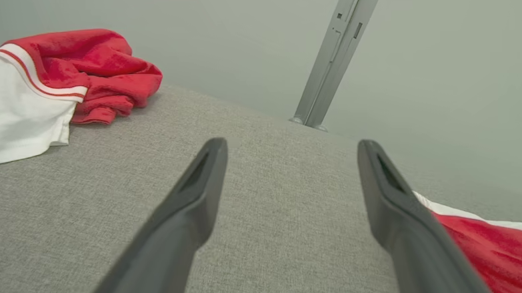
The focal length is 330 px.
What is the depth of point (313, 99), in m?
0.789
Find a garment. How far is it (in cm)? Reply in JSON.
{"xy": [58, 78], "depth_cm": 30.4}
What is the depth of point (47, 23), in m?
0.712
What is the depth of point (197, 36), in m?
0.722
